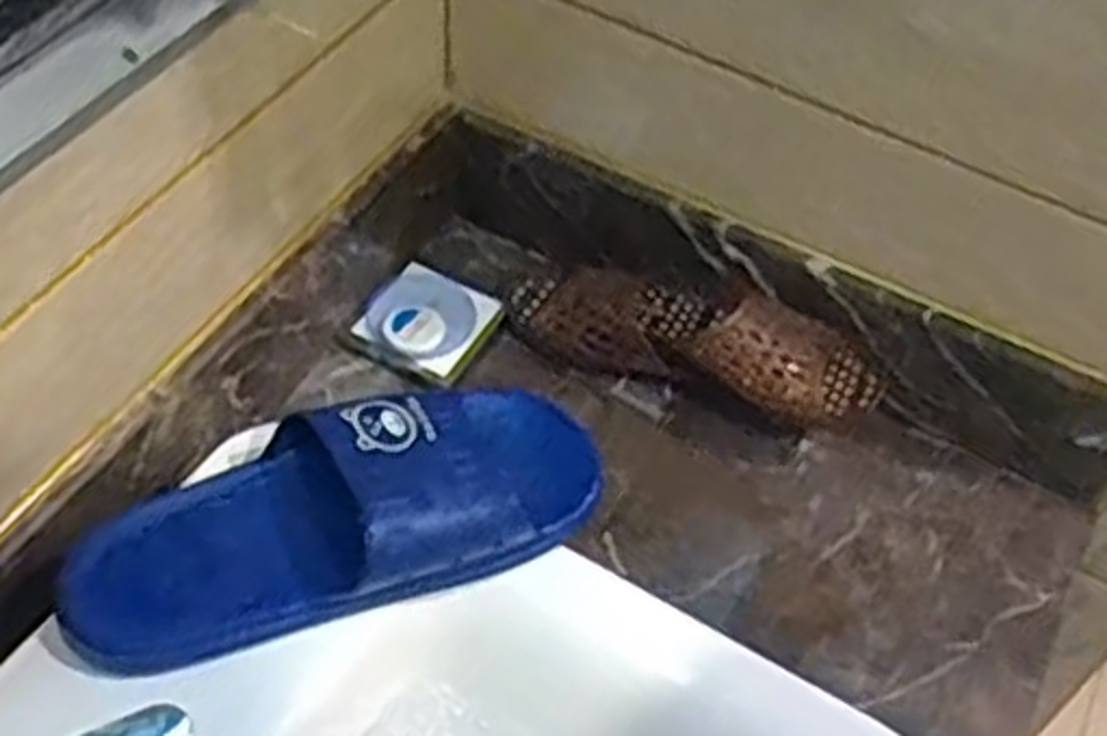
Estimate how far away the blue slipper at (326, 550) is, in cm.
63.8
